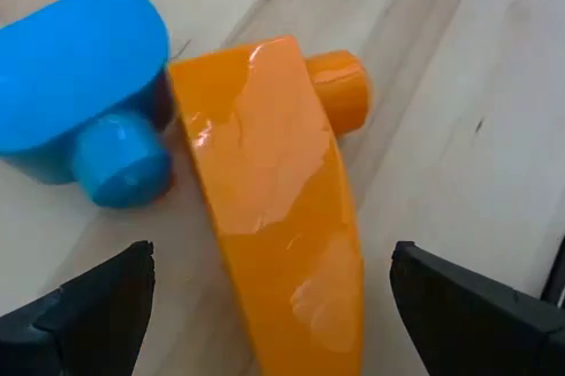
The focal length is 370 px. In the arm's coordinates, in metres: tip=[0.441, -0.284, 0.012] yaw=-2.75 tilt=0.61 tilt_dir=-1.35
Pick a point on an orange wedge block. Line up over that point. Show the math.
Orange wedge block: at (275, 208)
Where the gripper would land: (275, 257)
Offset right in the image ≈ -0.003 m
Offset up in the image ≈ 0.010 m
Image right, in the arm's axes = (cos(yaw), sin(yaw)) = (cos(-2.75), sin(-2.75)) = (-0.924, -0.382)
Image up, in the arm's axes = (-sin(yaw), cos(yaw)) = (0.382, -0.924)
Move = offset right · image right + offset up · image up = -0.003 · (-0.924, -0.382) + 0.010 · (0.382, -0.924) = (0.007, -0.008) m
Target = tip + move = (0.441, -0.284) + (0.007, -0.008) = (0.448, -0.292) m
Length of the move = √(0.007² + (-0.008)²) = 0.011 m
Lined up before the move (within 0.02 m)? 0.011 < 0.02, so yes
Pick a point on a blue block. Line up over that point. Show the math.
Blue block: at (60, 86)
Where the gripper would land: (275, 257)
Offset right in the image ≈ -0.060 m
Offset up in the image ≈ 0.043 m
Image right, in the arm's axes = (cos(yaw), sin(yaw)) = (cos(-2.75), sin(-2.75)) = (-0.924, -0.382)
Image up, in the arm's axes = (-sin(yaw), cos(yaw)) = (0.382, -0.924)
Move = offset right · image right + offset up · image up = -0.060 · (-0.924, -0.382) + 0.043 · (0.382, -0.924) = (0.072, -0.017) m
Target = tip + move = (0.441, -0.284) + (0.072, -0.017) = (0.513, -0.301) m
Length of the move = √(0.072² + (-0.017)²) = 0.074 m
Lined up before the move (within 0.02 m)? 0.074 ≥ 0.02, so no
